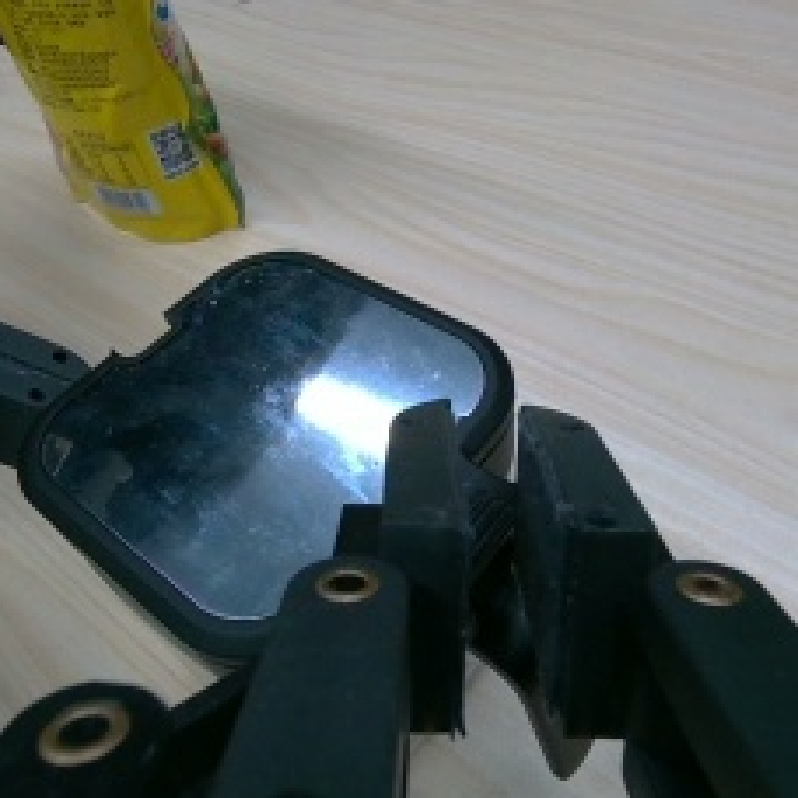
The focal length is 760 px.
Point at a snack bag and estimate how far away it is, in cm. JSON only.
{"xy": [103, 57], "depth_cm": 25.8}
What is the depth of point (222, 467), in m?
0.107
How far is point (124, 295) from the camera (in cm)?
29.9
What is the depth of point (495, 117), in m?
0.348
